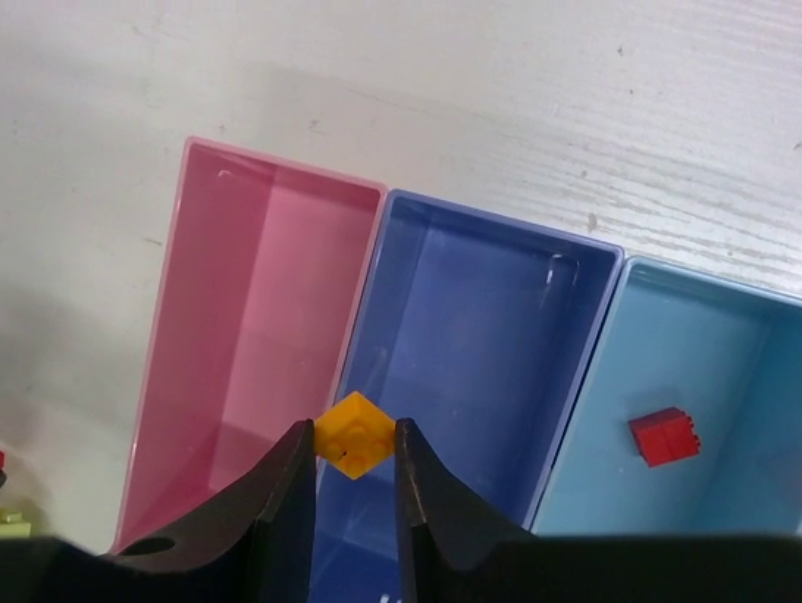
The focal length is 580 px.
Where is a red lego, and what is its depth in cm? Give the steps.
Position in the image: (663, 434)
Edge pixels: (638, 446), (693, 427)
Size in pixels = √((693 − 638)² + (446 − 427)²) = 58 px
Physical size ≈ 2.2 cm
Depth = focal length × physical size ÷ size in pixels = 580 × 2.2 ÷ 58 = 22.0 cm
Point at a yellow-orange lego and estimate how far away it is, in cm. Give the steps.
Position in the image: (353, 433)
Edge pixels: (328, 411), (379, 461)
Size in pixels = √((379 − 328)² + (461 − 411)²) = 71 px
Physical size ≈ 1.8 cm
Depth = focal length × physical size ÷ size in pixels = 580 × 1.8 ÷ 71 = 14.7 cm
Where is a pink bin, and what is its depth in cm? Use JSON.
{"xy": [272, 238], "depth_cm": 26.7}
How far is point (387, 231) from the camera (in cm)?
18.6
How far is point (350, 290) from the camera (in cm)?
26.2
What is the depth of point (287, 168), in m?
0.201
